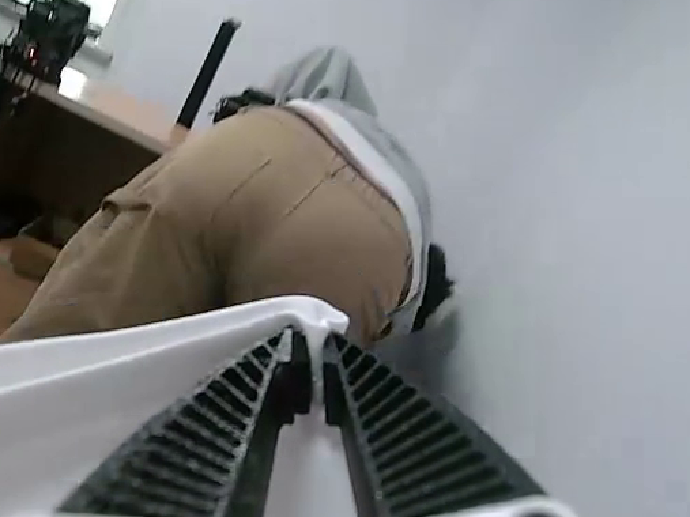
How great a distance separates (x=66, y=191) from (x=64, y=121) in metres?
0.135

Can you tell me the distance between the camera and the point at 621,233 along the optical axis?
1002 mm

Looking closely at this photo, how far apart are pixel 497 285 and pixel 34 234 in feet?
2.808

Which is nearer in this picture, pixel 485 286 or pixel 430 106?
pixel 485 286

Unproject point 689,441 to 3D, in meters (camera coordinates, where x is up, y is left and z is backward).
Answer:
(-0.209, -0.394, -0.714)

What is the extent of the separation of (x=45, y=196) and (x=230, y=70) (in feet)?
3.193

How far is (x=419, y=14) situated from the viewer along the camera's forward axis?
202.6cm

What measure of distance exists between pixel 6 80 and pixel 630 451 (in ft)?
3.443

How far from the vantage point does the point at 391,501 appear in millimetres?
83

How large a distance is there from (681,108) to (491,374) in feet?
1.827

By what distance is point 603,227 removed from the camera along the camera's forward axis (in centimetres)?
104.3

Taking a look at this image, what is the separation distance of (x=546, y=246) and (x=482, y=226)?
9.44 inches

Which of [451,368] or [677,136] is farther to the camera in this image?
[451,368]

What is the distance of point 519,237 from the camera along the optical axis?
1.232m

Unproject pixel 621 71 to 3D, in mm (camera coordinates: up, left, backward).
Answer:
(377, -557, -1229)

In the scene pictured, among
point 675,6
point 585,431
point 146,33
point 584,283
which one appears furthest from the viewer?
point 146,33

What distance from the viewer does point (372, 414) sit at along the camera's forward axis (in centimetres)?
10.0

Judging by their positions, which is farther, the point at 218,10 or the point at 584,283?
the point at 218,10

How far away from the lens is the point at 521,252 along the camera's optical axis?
1.198 metres

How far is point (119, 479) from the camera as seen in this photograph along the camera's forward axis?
85 millimetres

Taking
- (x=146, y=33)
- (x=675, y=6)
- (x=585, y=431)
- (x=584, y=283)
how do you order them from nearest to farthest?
(x=585, y=431) → (x=584, y=283) → (x=675, y=6) → (x=146, y=33)

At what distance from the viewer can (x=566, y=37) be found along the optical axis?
147.5 cm

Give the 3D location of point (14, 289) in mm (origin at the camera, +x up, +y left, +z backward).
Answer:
(-52, 568, -1077)
